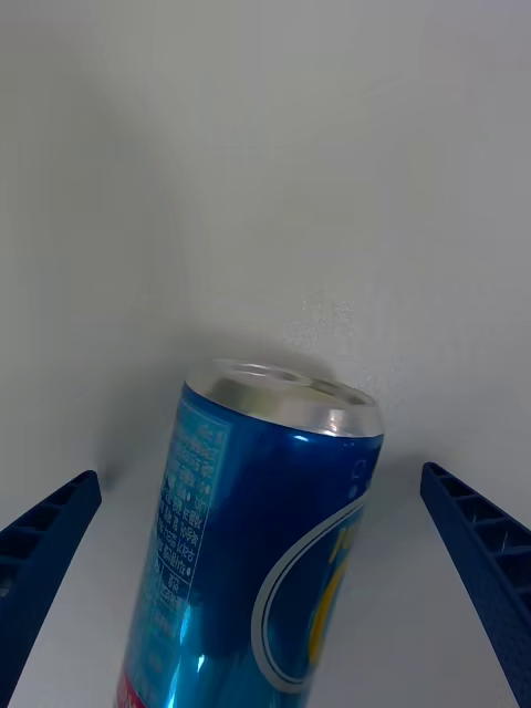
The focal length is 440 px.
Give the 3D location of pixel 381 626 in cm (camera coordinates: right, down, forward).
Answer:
(3.6, 8.4, 13.4)

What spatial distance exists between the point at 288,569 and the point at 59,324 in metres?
0.10

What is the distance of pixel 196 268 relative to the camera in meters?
0.14

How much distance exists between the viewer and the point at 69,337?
137 millimetres

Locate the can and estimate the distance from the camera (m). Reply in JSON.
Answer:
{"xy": [260, 542], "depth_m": 0.091}

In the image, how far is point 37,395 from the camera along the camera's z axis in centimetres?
13.8

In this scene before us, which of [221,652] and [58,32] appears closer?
[221,652]

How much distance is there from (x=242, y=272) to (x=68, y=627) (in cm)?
12.9

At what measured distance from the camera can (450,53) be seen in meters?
0.13

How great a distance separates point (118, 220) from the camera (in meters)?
0.14

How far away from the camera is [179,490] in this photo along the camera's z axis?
0.321ft

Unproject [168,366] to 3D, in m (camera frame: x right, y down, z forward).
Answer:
(-0.030, 0.003, 0.138)

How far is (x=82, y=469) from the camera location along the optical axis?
5.51 inches

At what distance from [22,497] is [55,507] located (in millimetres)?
37

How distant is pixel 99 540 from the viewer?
14.1 cm

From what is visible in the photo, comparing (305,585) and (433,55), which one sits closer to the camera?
(305,585)

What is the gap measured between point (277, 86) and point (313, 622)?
148 mm
